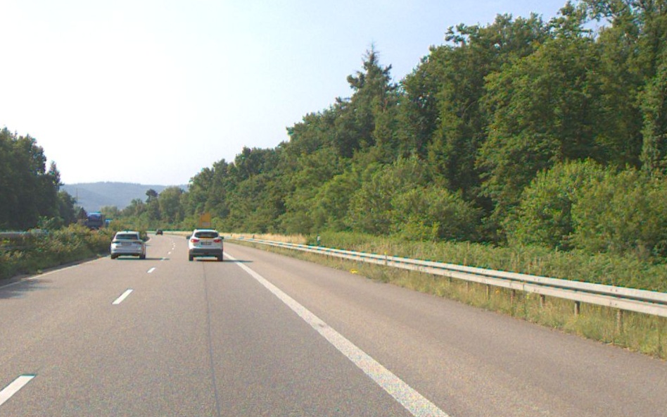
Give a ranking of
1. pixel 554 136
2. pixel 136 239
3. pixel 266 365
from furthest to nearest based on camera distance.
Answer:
pixel 554 136 → pixel 136 239 → pixel 266 365

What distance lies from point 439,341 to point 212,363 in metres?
4.20

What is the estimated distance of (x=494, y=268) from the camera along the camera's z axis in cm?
2936

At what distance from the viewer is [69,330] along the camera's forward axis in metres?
17.3

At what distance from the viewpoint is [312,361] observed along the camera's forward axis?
1361cm

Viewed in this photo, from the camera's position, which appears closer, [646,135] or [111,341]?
[111,341]

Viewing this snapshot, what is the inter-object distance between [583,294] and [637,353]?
4.06m

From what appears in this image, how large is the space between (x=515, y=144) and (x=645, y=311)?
174 feet

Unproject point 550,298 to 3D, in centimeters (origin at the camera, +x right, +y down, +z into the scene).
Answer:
(405, 161, 2173)

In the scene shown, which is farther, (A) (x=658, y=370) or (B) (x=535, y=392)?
(A) (x=658, y=370)

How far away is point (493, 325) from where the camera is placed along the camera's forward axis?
19.1 metres

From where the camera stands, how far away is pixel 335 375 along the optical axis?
12.4m

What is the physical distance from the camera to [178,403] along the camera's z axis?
10046 millimetres

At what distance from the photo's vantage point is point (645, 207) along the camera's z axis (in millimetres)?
44046

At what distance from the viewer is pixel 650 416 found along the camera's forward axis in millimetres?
9922

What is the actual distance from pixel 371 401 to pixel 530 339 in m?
6.87

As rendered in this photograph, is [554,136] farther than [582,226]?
Yes

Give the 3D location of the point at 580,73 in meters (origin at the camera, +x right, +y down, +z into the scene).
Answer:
(14.74, -7.69, 69.97)

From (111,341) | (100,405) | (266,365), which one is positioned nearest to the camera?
(100,405)

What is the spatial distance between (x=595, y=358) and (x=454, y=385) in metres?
3.39

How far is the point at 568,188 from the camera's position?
46888mm

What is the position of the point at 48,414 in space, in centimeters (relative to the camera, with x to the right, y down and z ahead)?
(-239, 165, 936)

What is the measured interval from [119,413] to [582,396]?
176 inches
